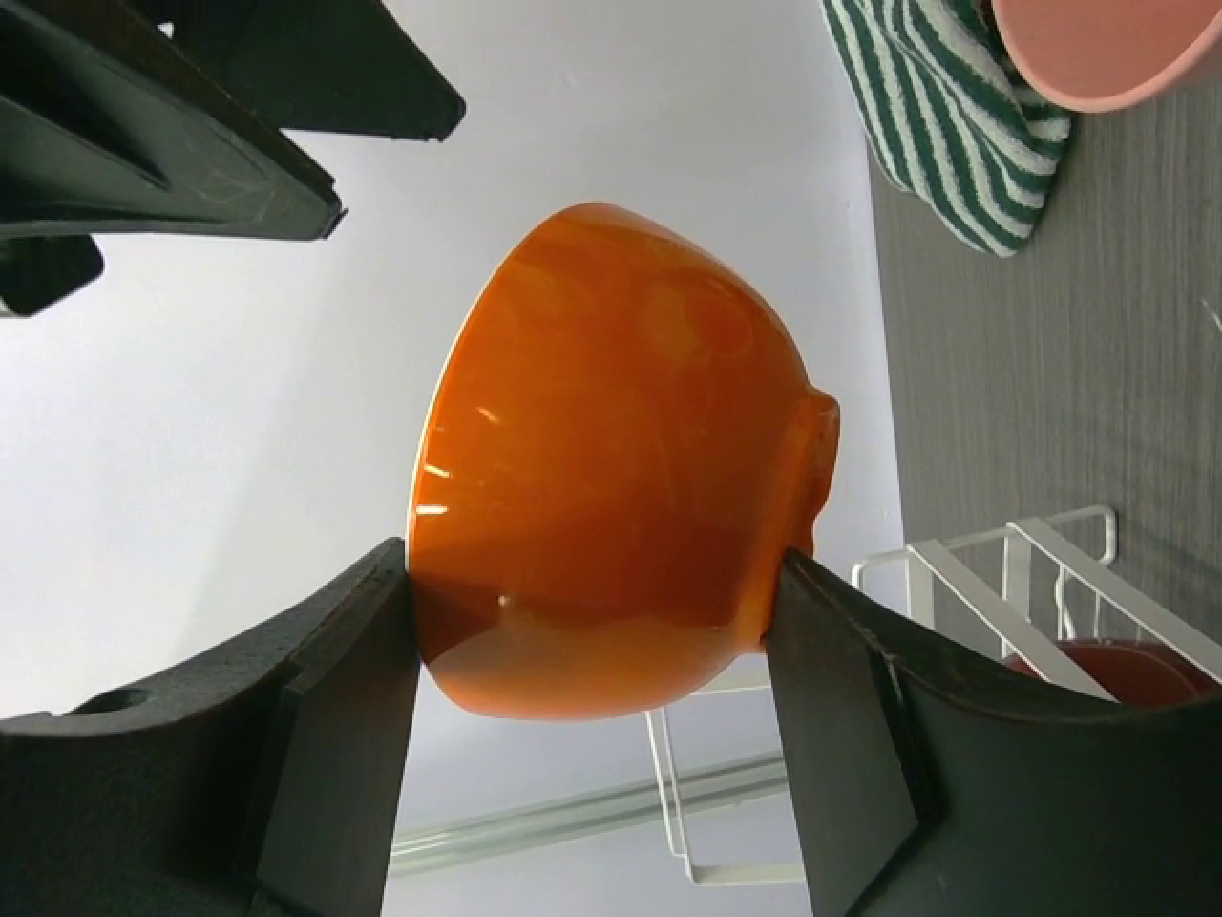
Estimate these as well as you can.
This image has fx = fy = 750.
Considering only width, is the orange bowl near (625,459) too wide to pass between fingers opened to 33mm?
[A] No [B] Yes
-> B
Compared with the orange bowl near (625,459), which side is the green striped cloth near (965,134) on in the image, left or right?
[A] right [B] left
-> A
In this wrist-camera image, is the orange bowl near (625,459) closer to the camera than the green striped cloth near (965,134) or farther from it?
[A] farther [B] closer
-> B
